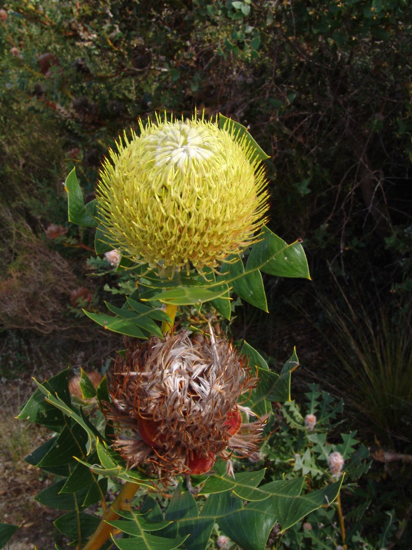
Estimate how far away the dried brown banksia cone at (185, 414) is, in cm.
26.5
